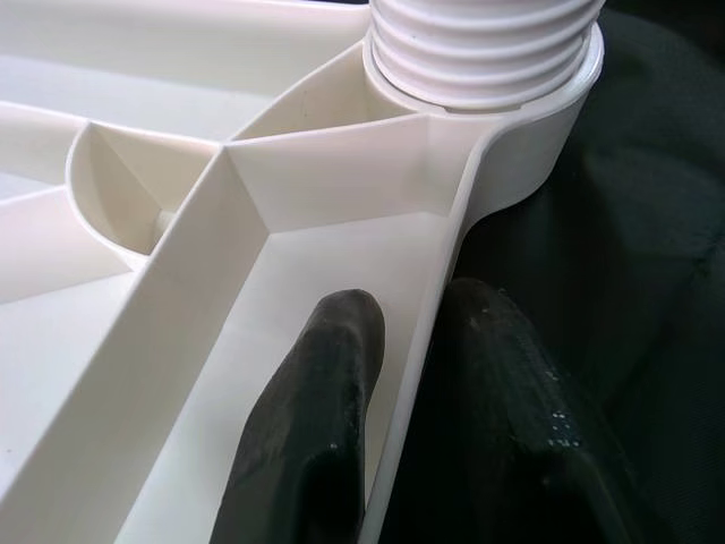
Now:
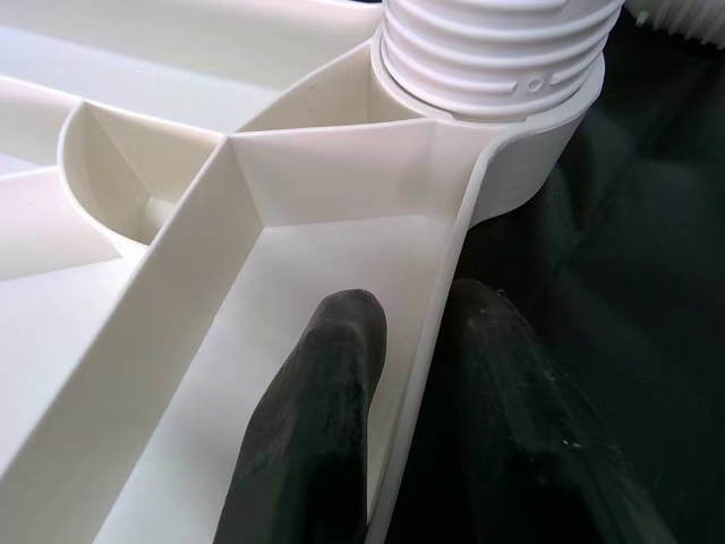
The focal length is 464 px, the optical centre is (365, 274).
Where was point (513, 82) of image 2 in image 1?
moved
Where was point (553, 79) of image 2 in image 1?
moved
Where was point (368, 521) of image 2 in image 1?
on the gripper
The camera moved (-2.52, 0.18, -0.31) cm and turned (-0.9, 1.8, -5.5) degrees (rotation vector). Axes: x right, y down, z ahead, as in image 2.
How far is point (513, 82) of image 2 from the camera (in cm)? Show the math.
Match in image 1: it moved, so can't triangulate
Estimated depth ≈ 9.9 cm
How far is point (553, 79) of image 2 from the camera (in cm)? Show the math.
Match in image 1: it moved, so can't triangulate
Estimated depth ≈ 10.6 cm
